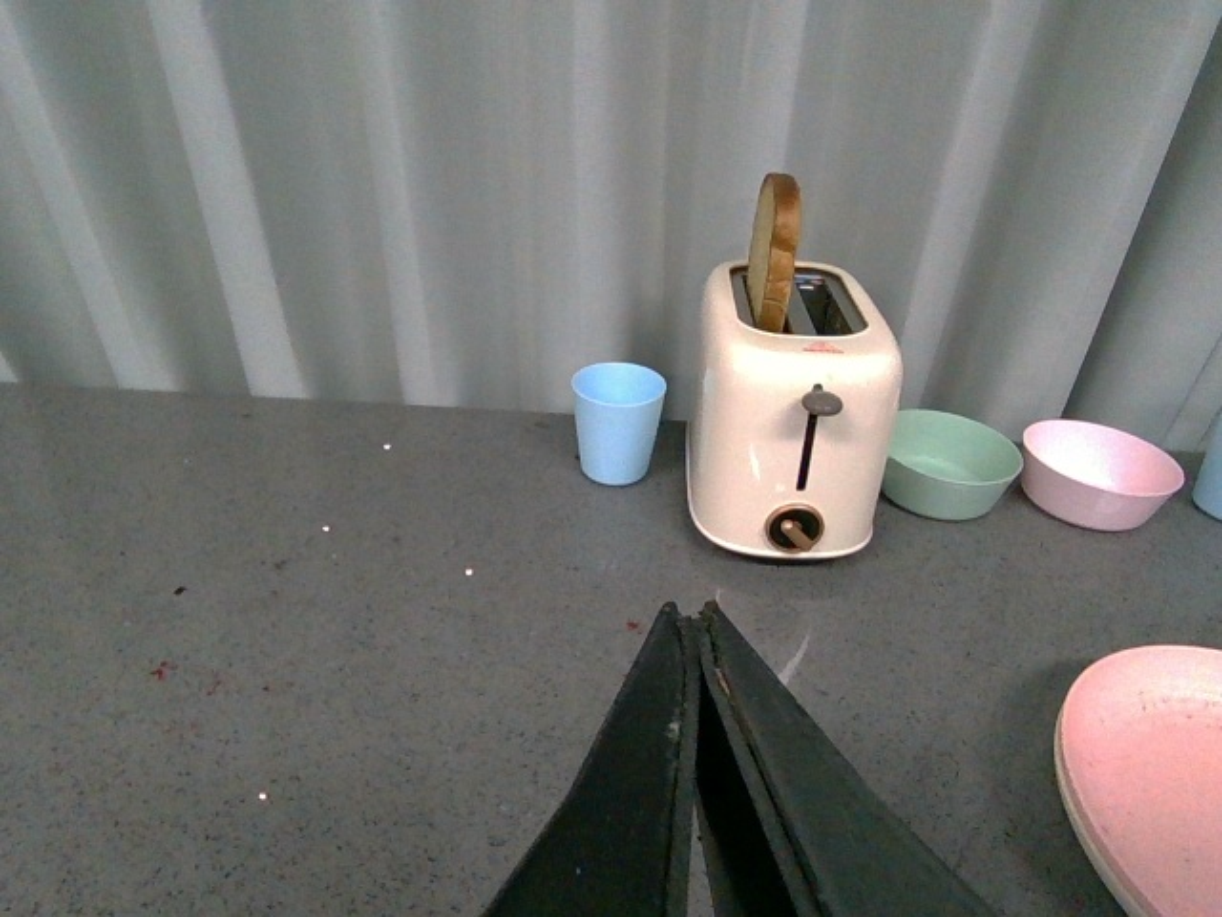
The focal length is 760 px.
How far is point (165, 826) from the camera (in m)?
0.368
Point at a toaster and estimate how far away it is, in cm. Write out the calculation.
Position in the image: (791, 425)
Endpoints: (697, 399), (892, 422)
Size in the image = √((892 - 697)² + (422 - 399)²) = 196 px
True size ≈ 13.1 cm
Distance = focal length × true size / size in the image = 760 × 13.1 / 196 = 50.8 cm
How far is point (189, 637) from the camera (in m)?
0.476
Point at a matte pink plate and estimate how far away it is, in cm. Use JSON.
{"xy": [1138, 726], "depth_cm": 42.1}
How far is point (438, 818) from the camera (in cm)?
37.5
